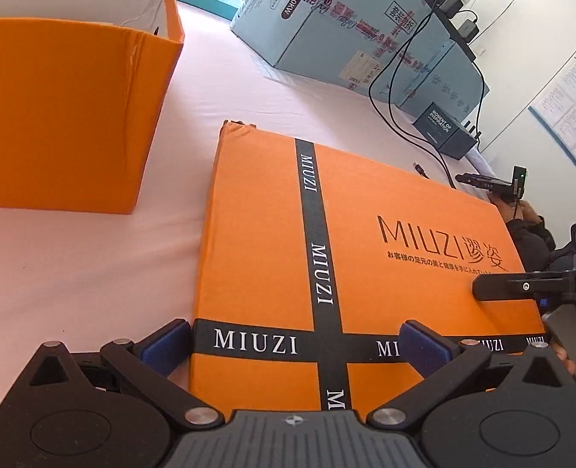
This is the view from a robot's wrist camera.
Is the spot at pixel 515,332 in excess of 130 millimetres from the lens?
Yes
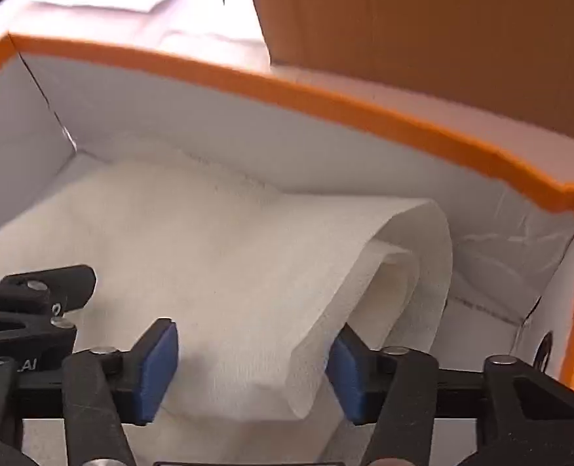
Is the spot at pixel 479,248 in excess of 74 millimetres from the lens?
Yes
